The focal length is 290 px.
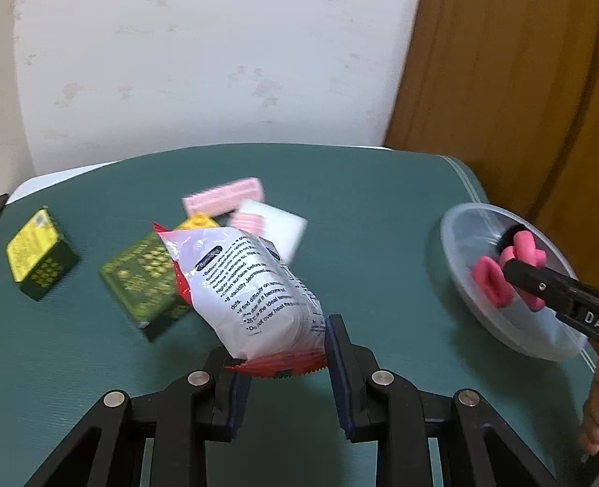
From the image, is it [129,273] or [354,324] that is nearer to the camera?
[129,273]

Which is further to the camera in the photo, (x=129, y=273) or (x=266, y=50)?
(x=266, y=50)

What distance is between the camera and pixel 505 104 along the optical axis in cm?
32.7

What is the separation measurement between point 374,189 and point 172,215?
0.722 feet

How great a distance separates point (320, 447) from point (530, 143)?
1.453 feet

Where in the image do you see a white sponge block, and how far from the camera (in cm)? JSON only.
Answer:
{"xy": [287, 227], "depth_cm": 24.1}

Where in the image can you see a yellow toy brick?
(198, 223)

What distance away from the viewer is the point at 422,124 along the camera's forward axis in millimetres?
517

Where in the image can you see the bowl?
(461, 241)

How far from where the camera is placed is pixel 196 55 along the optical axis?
1.355 ft

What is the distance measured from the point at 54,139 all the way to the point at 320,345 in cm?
62.6

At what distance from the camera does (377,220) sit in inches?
11.77

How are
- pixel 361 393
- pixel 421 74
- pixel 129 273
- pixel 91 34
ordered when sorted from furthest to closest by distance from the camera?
1. pixel 421 74
2. pixel 91 34
3. pixel 129 273
4. pixel 361 393

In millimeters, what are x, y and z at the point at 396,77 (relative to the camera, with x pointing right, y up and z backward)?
(211, 361, -541)

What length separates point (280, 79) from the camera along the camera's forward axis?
492 mm

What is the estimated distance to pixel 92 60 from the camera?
34.3 centimetres

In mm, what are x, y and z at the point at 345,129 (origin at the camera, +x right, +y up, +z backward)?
(102, 252, -607)

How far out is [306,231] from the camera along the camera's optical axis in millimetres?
276

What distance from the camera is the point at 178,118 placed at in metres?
0.483

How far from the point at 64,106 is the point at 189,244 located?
550 millimetres
